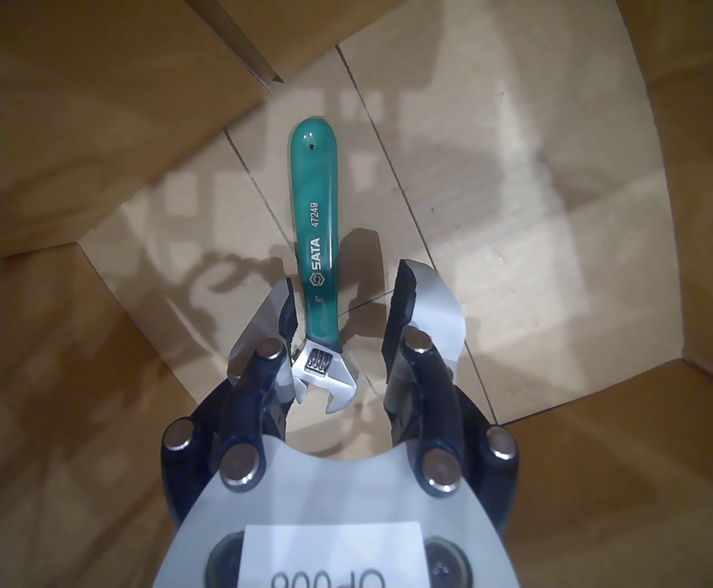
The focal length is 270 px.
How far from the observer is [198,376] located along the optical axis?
392 mm

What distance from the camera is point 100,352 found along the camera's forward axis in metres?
0.32

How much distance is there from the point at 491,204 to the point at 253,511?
32.3cm

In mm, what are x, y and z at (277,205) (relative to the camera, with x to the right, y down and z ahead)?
(-81, -90, 308)

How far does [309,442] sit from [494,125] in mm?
494

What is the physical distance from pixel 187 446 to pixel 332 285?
228 mm

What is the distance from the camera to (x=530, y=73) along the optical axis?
9.64 inches

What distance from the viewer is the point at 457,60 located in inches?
9.94

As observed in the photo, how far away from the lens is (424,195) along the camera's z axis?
29.3 cm

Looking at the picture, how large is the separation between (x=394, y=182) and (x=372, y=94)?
0.09 m

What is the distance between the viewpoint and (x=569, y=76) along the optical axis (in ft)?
0.79

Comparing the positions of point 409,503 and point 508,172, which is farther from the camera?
point 508,172

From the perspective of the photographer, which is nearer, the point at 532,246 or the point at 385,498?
the point at 385,498

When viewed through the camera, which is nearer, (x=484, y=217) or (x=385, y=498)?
(x=385, y=498)

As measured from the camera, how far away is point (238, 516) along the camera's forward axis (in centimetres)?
6.8

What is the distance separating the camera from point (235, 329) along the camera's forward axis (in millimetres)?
363

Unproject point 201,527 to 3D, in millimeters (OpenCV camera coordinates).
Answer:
(-38, 65, 66)

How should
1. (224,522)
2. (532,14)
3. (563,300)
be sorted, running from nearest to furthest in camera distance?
(224,522) → (532,14) → (563,300)

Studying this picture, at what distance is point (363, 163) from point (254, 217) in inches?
5.54

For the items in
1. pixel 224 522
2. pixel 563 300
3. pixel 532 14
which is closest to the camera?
pixel 224 522

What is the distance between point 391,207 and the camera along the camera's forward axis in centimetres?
29.9

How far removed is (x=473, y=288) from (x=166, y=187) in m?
0.39

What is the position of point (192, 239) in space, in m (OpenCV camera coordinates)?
(-0.194, -0.055, 0.331)
